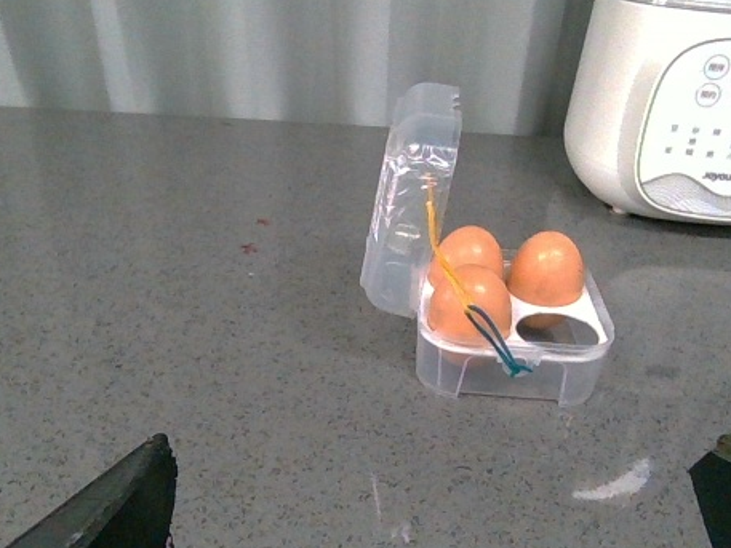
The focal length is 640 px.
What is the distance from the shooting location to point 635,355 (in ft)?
1.195

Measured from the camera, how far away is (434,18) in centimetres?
70.4

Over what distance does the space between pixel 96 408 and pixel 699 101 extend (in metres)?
0.437

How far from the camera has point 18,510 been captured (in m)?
0.249

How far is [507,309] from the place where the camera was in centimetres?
31.2

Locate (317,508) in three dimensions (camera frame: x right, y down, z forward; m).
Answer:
(-0.020, 0.096, 0.255)

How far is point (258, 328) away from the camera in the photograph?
1.220 ft

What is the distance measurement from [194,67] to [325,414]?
0.552 m

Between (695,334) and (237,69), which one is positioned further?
(237,69)

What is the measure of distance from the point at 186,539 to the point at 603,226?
1.370 feet

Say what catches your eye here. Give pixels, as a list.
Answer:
- bands (483, 331)

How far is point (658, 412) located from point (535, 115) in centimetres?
49.2

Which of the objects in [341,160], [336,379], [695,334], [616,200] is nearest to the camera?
[336,379]

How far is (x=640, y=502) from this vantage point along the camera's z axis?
0.868ft

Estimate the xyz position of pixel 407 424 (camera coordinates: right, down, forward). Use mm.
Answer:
(20, 72, 303)

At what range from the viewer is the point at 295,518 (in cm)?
25.0

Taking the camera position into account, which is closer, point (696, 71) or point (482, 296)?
point (482, 296)

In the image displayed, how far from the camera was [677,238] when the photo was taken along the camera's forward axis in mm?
512
